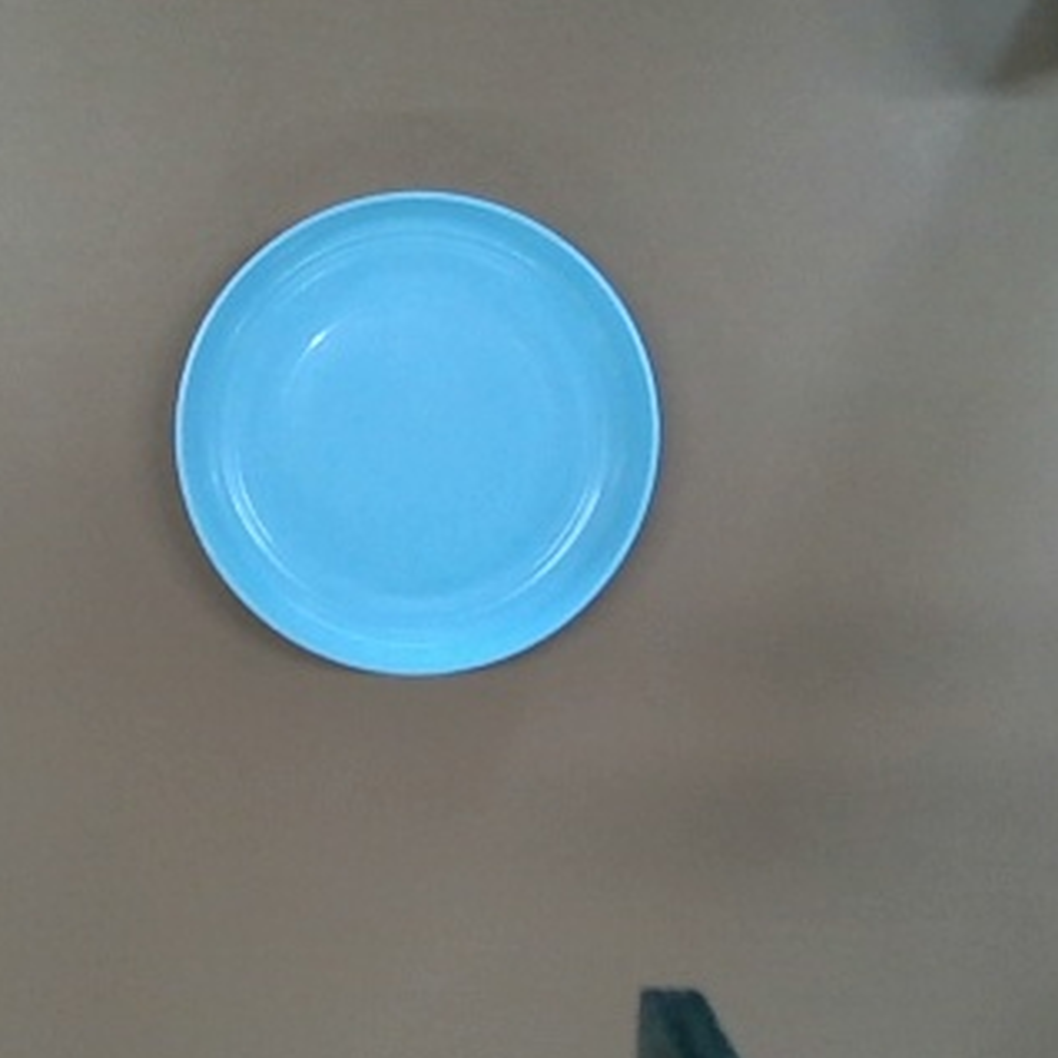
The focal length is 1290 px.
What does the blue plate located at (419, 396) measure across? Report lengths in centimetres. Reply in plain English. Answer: About 20.0cm.
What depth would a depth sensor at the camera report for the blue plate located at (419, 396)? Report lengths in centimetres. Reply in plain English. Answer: The depth is 54.2cm.
